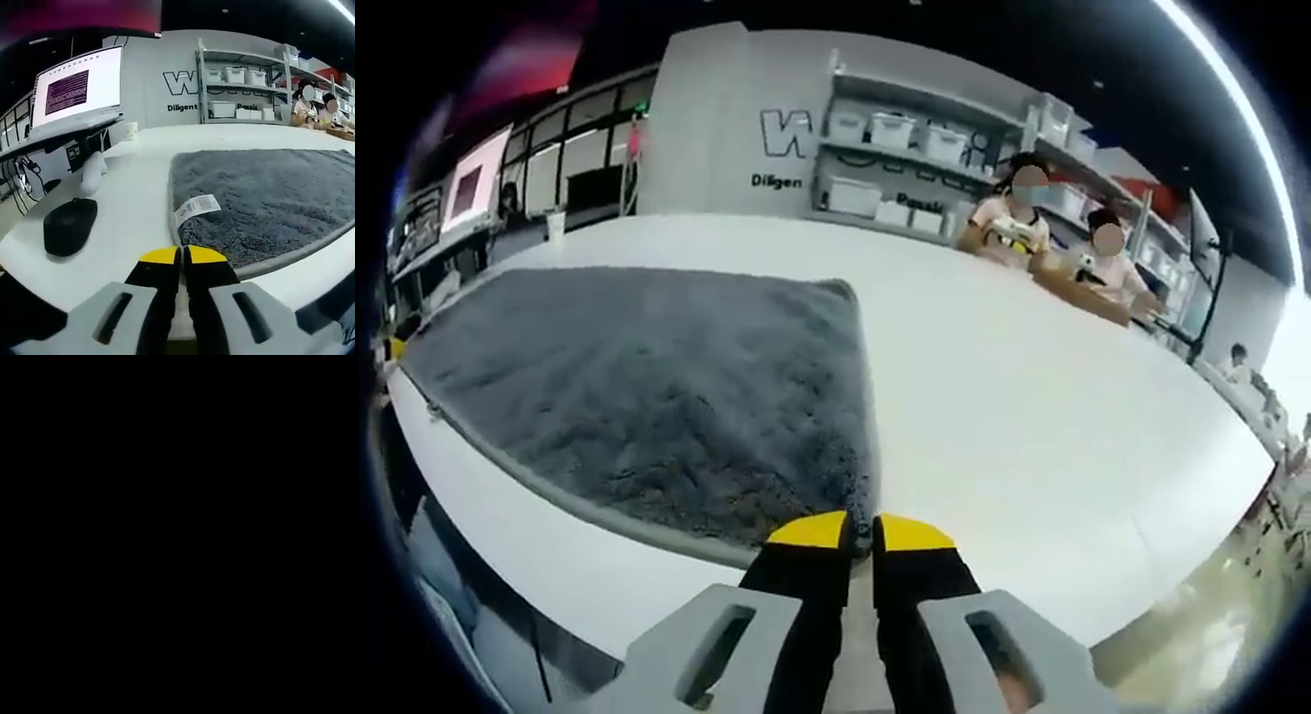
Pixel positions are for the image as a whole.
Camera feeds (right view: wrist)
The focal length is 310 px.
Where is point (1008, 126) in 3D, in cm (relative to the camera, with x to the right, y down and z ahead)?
(126.8, -198.1, 174.5)

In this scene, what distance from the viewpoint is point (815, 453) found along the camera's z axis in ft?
0.459

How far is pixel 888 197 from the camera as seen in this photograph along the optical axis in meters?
2.477

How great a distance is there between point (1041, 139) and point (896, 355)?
273.5 centimetres

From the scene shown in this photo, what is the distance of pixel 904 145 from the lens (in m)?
1.729

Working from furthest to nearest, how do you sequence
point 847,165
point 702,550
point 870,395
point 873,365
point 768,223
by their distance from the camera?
point 847,165 > point 768,223 > point 873,365 > point 870,395 > point 702,550

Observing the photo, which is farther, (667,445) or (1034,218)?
(1034,218)

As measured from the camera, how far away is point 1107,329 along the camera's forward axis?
0.614m

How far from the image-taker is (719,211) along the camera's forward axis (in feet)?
8.058

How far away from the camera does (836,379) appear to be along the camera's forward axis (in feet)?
0.634

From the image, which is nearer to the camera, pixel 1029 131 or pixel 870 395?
pixel 870 395

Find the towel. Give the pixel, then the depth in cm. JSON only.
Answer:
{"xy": [641, 395], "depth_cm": 14.7}

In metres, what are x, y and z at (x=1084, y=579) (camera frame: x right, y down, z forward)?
(0.112, 0.101, 0.095)

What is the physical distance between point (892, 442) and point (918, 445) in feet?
0.048

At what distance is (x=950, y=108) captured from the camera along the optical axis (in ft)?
5.825

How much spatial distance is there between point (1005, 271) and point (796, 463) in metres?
1.051

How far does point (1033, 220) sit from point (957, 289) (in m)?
1.116

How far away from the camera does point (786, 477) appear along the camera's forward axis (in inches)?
5.00
